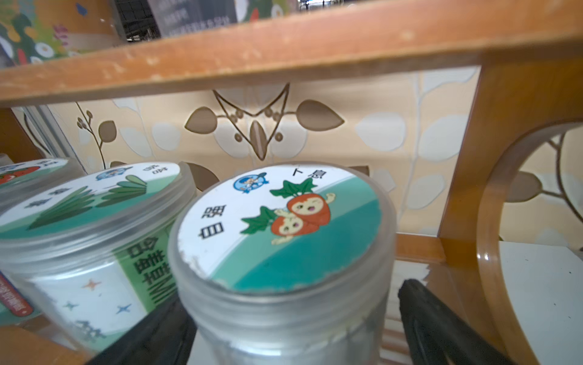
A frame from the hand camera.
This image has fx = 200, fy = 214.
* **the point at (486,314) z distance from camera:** 10.4cm
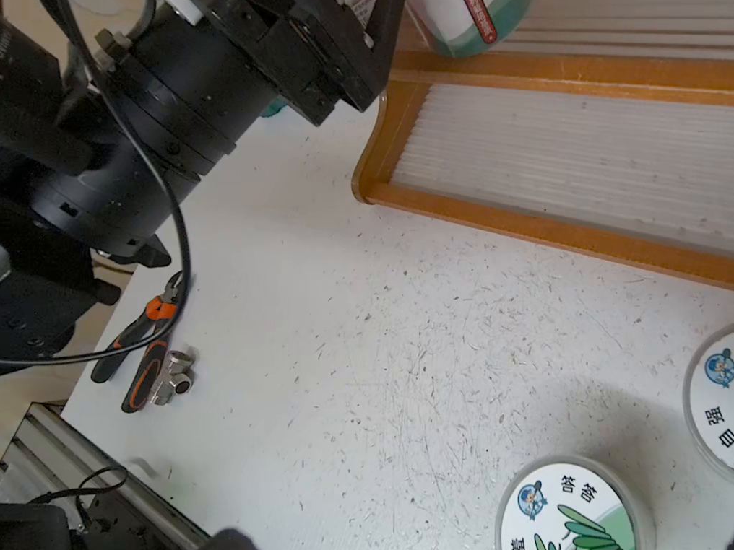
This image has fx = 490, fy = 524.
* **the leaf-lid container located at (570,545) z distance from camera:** 24.4cm
